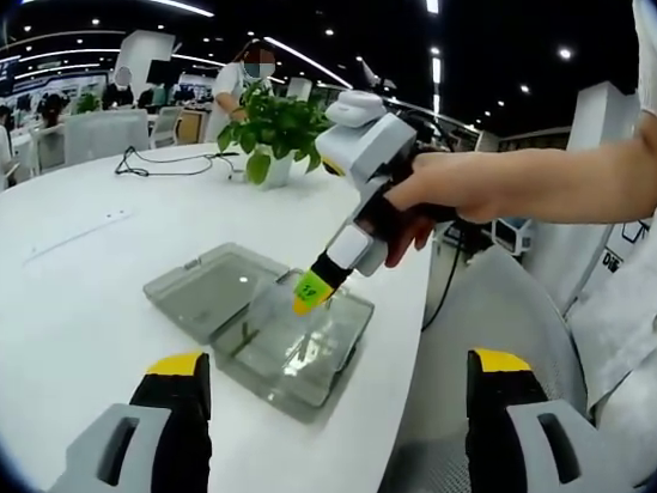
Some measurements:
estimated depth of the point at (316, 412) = 8.1 in
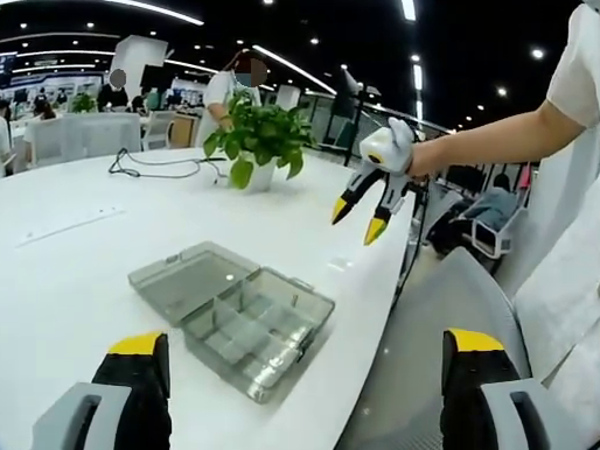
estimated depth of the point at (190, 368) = 8.3 in
